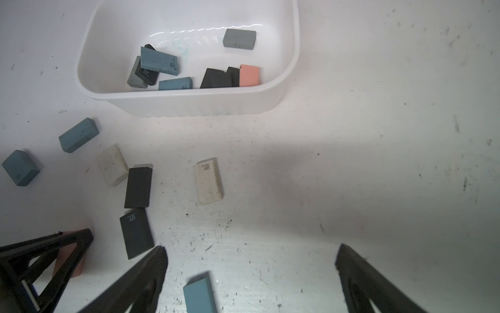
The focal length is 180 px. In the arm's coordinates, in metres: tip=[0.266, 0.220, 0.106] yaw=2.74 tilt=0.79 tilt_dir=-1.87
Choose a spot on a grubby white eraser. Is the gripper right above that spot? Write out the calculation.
Grubby white eraser: pixel (209, 189)
Where the gripper would land: (260, 236)
Error right in the image: about -0.056 m
Error up in the image: about 0.046 m
Image right, in the arm's axes = (cos(yaw), sin(yaw)) = (cos(2.74), sin(2.74)) = (-0.920, 0.391)
Image up, in the arm's axes = (-sin(yaw), cos(yaw)) = (-0.391, -0.920)
Move = error right * image right + error up * image up = -0.056 * (-0.920, 0.391) + 0.046 * (-0.391, -0.920) = (0.034, -0.064) m
Target = tip + move = (0.266, 0.220) + (0.034, -0.064) = (0.300, 0.156) m
Distance to move = sqrt(0.034^2 + (-0.064)^2) = 0.072 m
Lined up (within 0.02 m)? 0.072 >= 0.02, so no
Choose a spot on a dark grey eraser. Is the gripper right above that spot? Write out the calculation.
Dark grey eraser: pixel (238, 38)
Where the gripper would land: (260, 236)
Error right in the image: about -0.028 m
Error up in the image: about 0.249 m
Image right, in the arm's axes = (cos(yaw), sin(yaw)) = (cos(2.74), sin(2.74)) = (-0.920, 0.391)
Image up, in the arm's axes = (-sin(yaw), cos(yaw)) = (-0.391, -0.920)
Move = error right * image right + error up * image up = -0.028 * (-0.920, 0.391) + 0.249 * (-0.391, -0.920) = (-0.072, -0.240) m
Target = tip + move = (0.266, 0.220) + (-0.072, -0.240) = (0.194, -0.020) m
Distance to move = sqrt((-0.072)^2 + (-0.240)^2) = 0.251 m
Lined up (within 0.02 m)? 0.251 >= 0.02, so no
